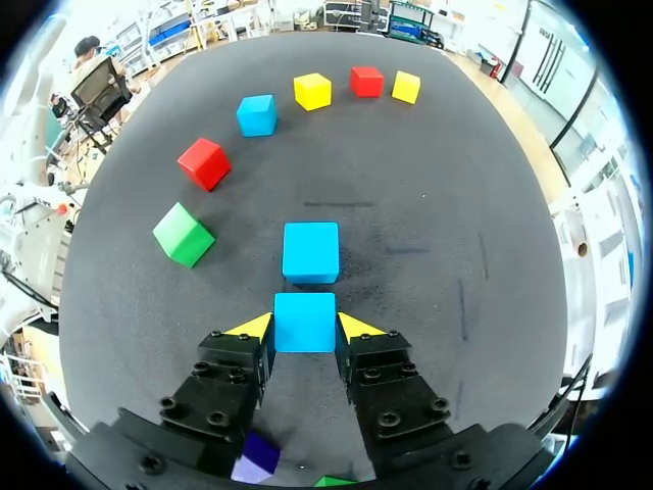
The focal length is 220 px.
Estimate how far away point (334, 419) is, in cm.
10.3
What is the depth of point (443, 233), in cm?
14.8
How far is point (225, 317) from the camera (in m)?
0.130
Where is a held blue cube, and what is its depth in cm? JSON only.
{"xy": [304, 322], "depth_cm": 9.4}
